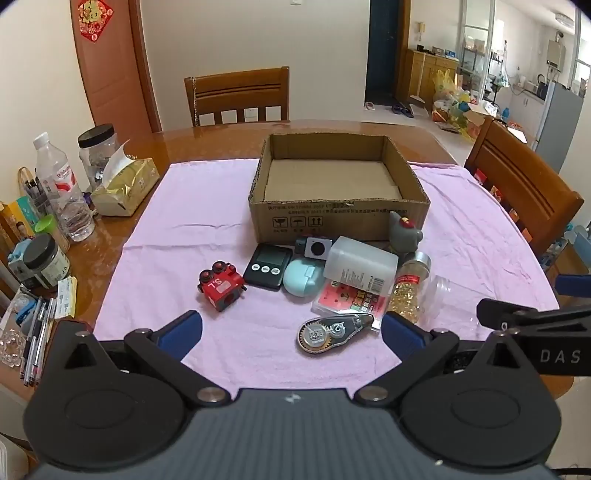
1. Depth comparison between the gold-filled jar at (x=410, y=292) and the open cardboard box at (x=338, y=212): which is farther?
The open cardboard box.
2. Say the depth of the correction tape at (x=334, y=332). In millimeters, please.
291 mm.
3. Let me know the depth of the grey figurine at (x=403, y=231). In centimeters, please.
33.3 cm.
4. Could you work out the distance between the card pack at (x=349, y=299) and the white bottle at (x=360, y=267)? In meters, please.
0.044 m.
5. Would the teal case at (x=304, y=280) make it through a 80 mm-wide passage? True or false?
True.
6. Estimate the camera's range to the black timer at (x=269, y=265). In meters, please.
0.368 m.
